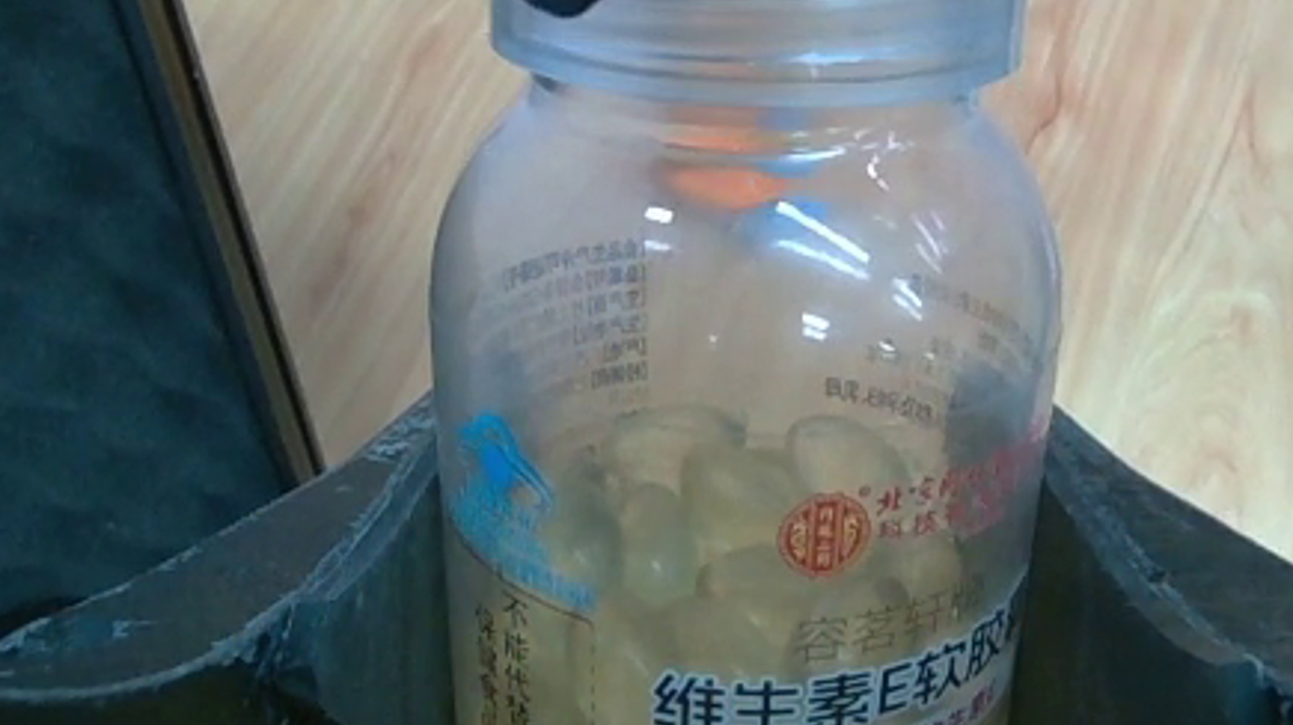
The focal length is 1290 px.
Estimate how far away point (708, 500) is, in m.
0.085
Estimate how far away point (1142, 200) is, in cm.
42.3
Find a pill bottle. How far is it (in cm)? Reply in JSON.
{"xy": [744, 248], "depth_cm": 8.2}
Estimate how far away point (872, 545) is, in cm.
8.7
